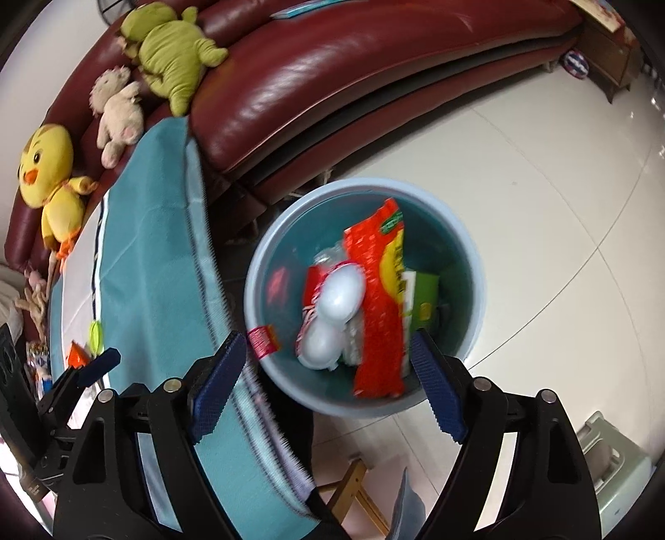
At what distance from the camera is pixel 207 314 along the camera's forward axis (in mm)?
219

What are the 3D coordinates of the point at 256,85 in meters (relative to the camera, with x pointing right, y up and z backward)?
(-0.147, 0.372, -0.410)

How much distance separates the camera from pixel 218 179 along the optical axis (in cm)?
48.0

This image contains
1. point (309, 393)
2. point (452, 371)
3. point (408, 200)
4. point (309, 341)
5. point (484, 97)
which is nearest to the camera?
point (452, 371)

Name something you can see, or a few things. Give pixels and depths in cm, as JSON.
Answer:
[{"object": "red snack bag", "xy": [378, 308], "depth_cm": 25.5}, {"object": "bin", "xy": [473, 266], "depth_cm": 19.6}, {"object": "white bowl", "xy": [340, 294], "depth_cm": 25.5}]

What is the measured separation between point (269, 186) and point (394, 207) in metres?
0.440

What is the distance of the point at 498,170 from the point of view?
0.612 metres

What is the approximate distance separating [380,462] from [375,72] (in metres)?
0.934

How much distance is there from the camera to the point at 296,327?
0.325 meters

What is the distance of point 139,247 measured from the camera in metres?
0.256

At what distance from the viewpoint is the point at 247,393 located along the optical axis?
0.194 m

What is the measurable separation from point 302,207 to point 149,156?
281 millimetres

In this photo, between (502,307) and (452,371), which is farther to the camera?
(502,307)

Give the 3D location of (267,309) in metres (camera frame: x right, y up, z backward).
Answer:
(-0.067, -0.045, -0.276)

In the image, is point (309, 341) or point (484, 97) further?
point (484, 97)

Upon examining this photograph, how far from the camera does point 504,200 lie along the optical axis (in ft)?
1.925

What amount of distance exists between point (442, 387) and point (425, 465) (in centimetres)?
65.9

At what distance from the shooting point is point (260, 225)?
80.4cm
